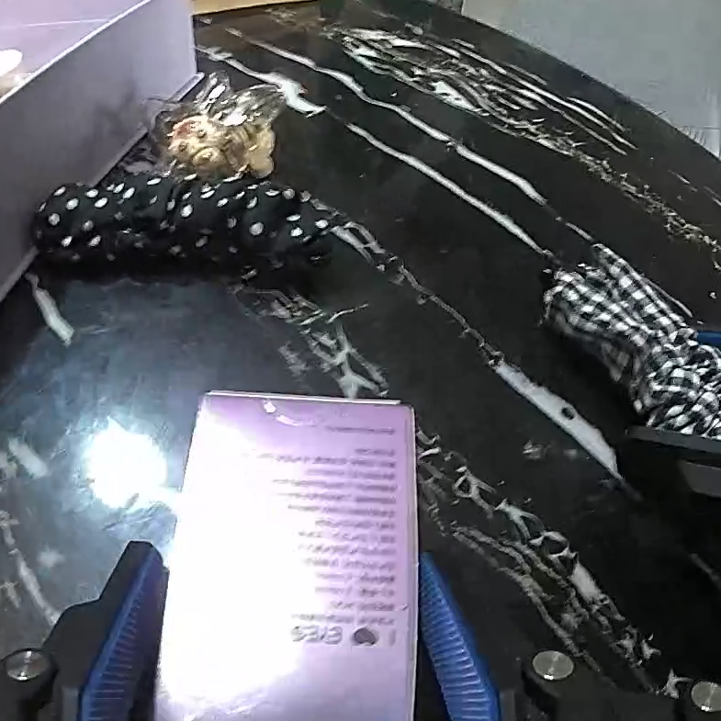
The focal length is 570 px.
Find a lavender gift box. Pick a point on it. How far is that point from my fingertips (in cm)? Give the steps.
Where the fingertips would meet: pixel (282, 556), depth ≈ 13.1 cm
Lavender gift box: pixel (287, 652), depth ≈ 10.2 cm
Forward = object depth - fingertip depth = 10.2 - 13.1 = -2.9 cm
Right of the fingertips ≈ 0.1 cm
Down from the fingertips ≈ 1.2 cm
Total distance = √(forward² + right² + down²) = √((-2.9)² + 0.1² + 1.2²) = 3.1 cm
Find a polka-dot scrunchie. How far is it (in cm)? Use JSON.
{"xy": [129, 220], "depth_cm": 16.4}
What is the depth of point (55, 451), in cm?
14.3
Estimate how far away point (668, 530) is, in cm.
12.9
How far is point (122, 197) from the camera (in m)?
0.165
